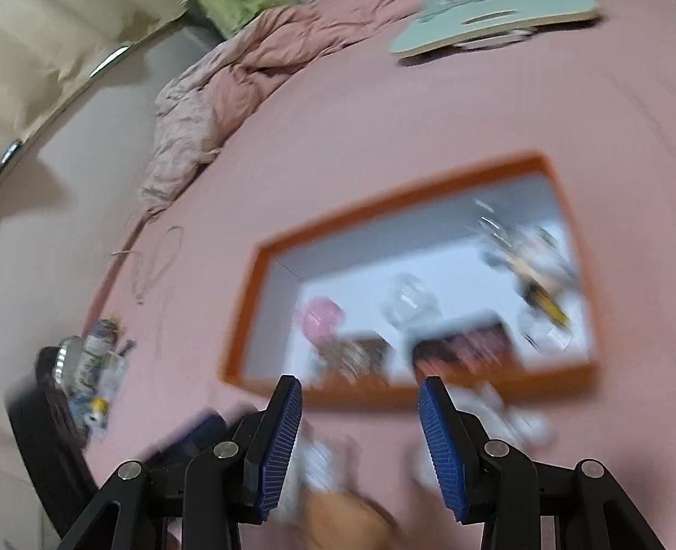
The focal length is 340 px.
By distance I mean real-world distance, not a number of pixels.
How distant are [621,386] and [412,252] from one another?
0.603 feet

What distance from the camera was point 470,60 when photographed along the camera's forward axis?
1.278 ft

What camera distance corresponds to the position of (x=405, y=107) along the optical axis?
0.411 meters

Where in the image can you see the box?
(413, 392)

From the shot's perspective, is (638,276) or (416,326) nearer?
(638,276)

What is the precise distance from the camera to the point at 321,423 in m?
0.231

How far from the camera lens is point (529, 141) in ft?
0.823

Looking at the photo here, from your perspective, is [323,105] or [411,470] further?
[323,105]

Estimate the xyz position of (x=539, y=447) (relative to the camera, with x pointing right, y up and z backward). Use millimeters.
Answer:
(107, -90, -137)

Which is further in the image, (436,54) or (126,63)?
(126,63)

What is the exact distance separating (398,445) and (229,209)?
1.698ft

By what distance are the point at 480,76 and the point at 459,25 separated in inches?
6.85

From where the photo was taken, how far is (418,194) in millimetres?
216

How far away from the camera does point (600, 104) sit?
0.708 feet

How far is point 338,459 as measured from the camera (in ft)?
0.605

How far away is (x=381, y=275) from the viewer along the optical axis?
27.4 cm

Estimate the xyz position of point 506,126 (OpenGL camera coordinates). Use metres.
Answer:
(0.163, 0.151, -0.278)

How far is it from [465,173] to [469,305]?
87 mm
